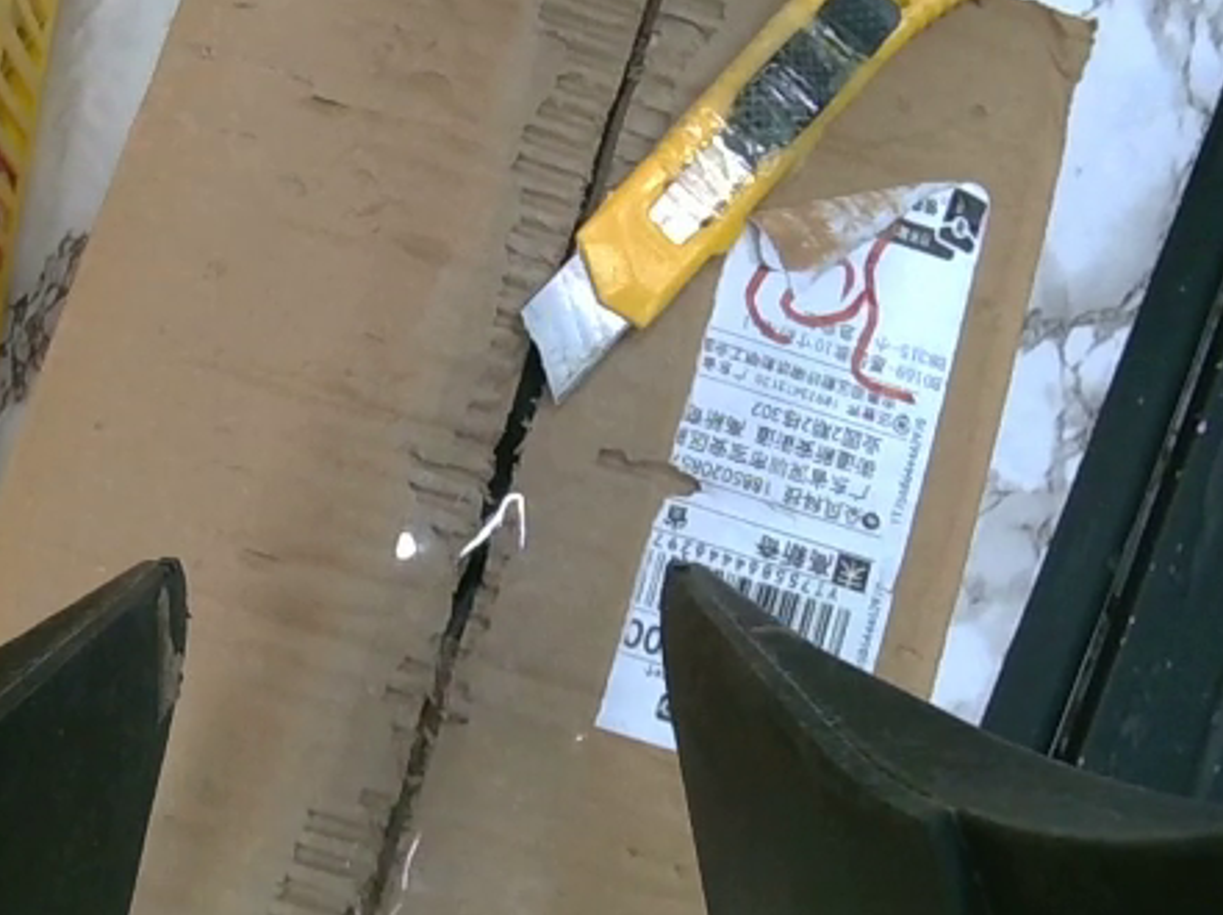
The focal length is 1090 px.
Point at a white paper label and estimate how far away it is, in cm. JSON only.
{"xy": [825, 367], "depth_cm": 21.8}
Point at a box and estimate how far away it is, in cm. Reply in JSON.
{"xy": [417, 888], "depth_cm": 20.1}
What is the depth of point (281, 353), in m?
0.21
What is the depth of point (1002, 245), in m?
0.22
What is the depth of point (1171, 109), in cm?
43.1
